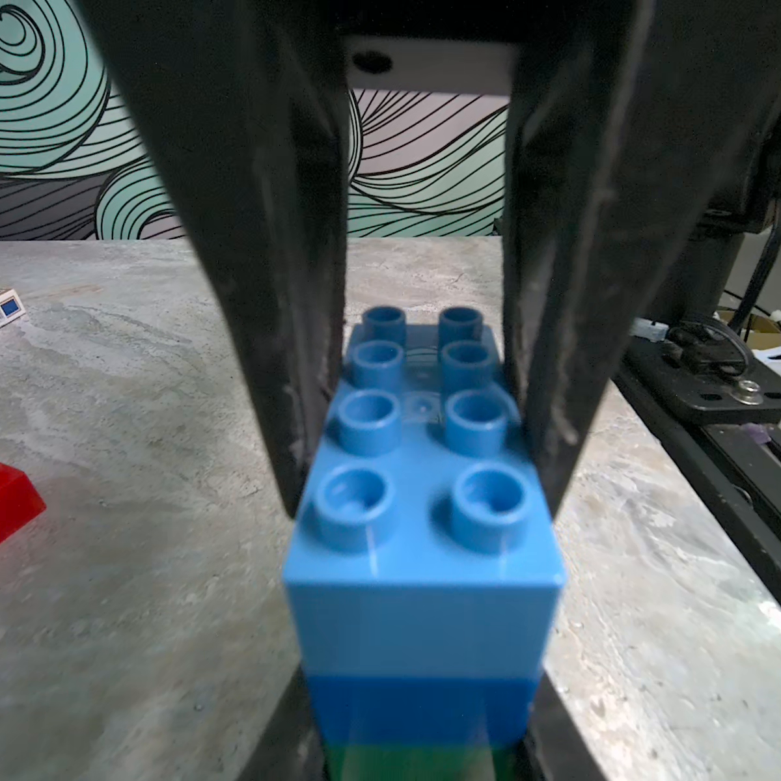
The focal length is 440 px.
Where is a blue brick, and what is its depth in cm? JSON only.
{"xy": [424, 573], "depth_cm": 5.0}
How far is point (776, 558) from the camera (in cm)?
15.1
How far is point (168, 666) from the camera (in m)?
0.128
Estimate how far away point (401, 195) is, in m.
0.533
